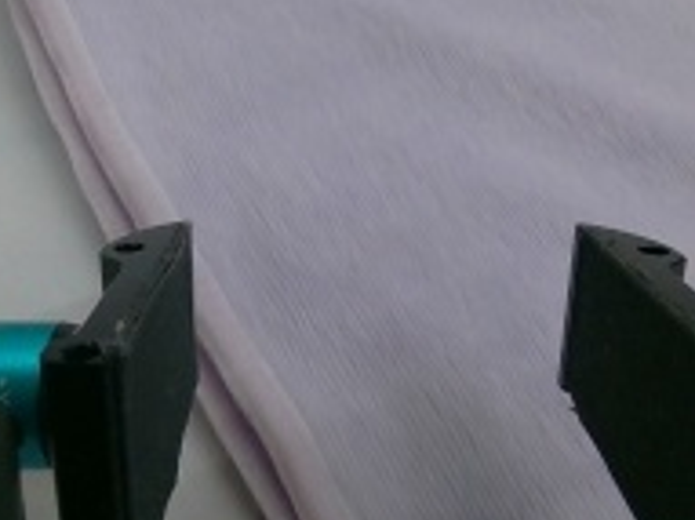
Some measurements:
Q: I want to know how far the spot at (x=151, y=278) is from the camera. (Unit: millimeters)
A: I'd say 82 mm.
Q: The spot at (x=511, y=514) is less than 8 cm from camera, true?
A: nope
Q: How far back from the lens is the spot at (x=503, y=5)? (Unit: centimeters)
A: Around 17.9 cm.
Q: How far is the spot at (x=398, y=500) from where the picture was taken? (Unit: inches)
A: The spot at (x=398, y=500) sits about 4.6 in away.
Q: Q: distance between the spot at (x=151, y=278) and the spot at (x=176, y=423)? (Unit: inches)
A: I get 0.6 in.
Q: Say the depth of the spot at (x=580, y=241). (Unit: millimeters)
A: Looks like 99 mm.
